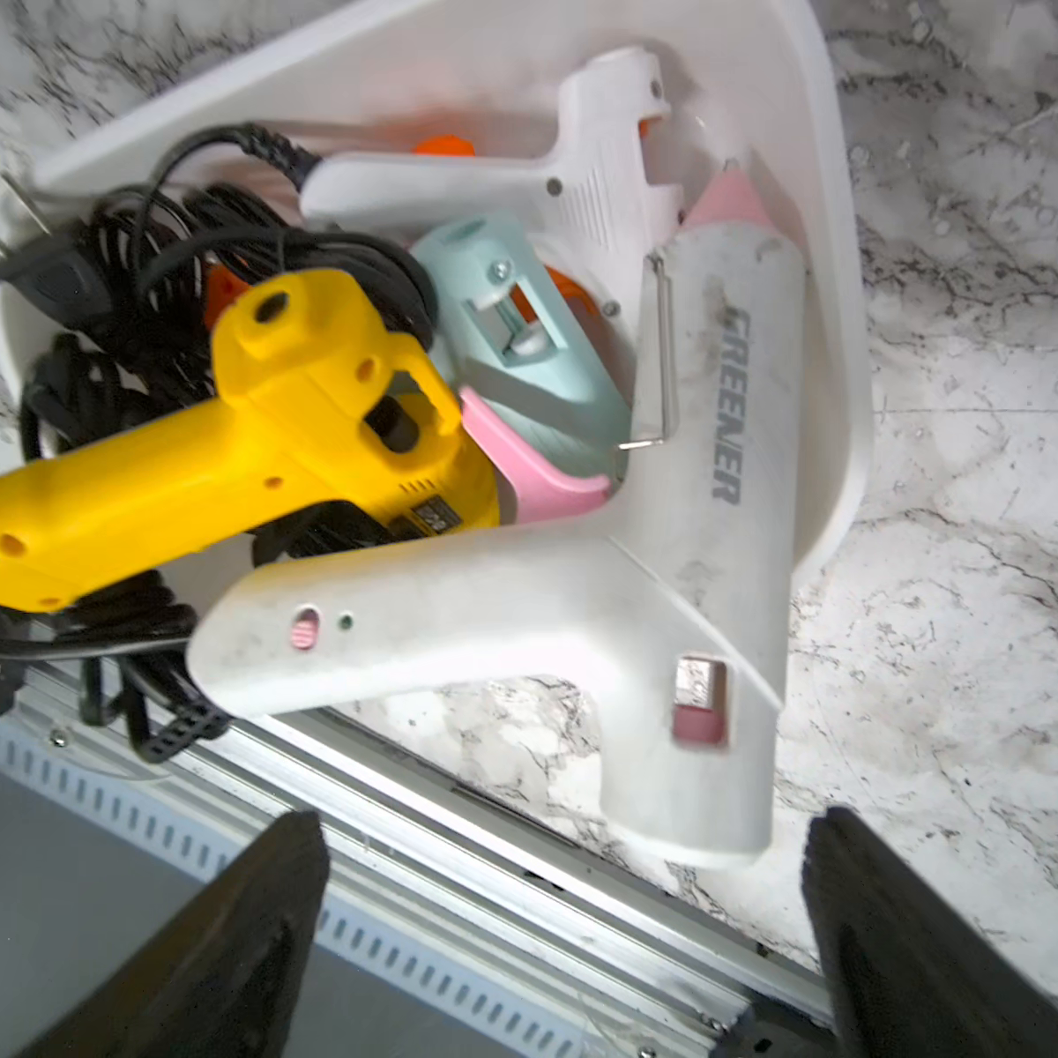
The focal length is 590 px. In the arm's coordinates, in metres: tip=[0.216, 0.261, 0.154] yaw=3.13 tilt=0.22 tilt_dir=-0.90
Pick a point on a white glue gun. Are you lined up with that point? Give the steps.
White glue gun: at (636, 597)
Going straight down, the gripper lands at: (590, 724)
Offset right in the image ≈ 0.008 m
Offset up in the image ≈ 0.025 m
Image right, in the arm's axes = (cos(yaw), sin(yaw)) = (cos(3.13), sin(3.13)) = (-1.000, 0.012)
Image up, in the arm's axes = (-sin(yaw), cos(yaw)) = (-0.012, -1.000)
Move = offset right × image right + offset up × image up = 0.008 × (-1.000, 0.012) + 0.025 × (-0.012, -1.000) = (-0.008, -0.025) m
New position = tip + move = (0.216, 0.261) + (-0.008, -0.025) = (0.208, 0.236) m
Length of the move = √((-0.008)² + (-0.025)²) = 0.026 m
Lined up (within 0.02 m)? 0.026 ≥ 0.02, so no
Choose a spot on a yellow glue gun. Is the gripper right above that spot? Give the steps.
Yellow glue gun: at (295, 438)
Going straight down, the gripper lands at: (590, 724)
Offset right in the image ≈ -0.066 m
Offset up in the image ≈ 0.053 m
Image right, in the arm's axes = (cos(yaw), sin(yaw)) = (cos(3.13), sin(3.13)) = (-1.000, 0.012)
Image up, in the arm's axes = (-sin(yaw), cos(yaw)) = (-0.012, -1.000)
Move = offset right × image right + offset up × image up = -0.066 × (-1.000, 0.012) + 0.053 × (-0.012, -1.000) = (0.065, -0.054) m
New position = tip + move = (0.216, 0.261) + (0.065, -0.054) = (0.281, 0.207) m
Length of the move = √(0.065² + (-0.054)²) = 0.085 m
Lined up (within 0.02 m)? 0.085 ≥ 0.02, so no
